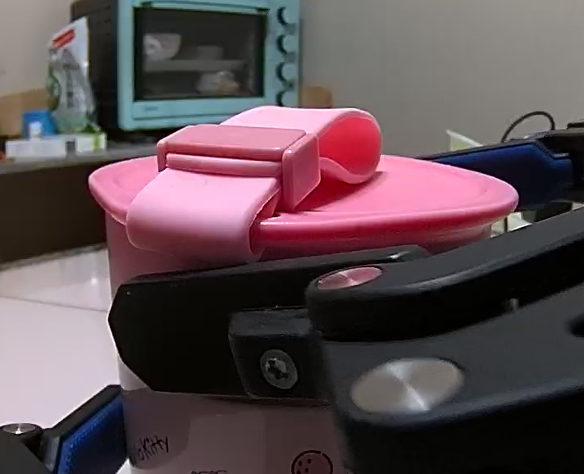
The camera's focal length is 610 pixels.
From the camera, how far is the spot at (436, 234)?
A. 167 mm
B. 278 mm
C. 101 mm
C
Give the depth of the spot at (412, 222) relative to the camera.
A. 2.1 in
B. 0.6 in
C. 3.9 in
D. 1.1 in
C
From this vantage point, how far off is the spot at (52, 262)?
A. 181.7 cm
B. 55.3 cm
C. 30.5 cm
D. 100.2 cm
B
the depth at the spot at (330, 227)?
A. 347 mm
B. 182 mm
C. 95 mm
C
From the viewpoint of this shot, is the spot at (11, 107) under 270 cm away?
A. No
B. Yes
B
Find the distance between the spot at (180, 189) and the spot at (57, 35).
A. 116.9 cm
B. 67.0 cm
A
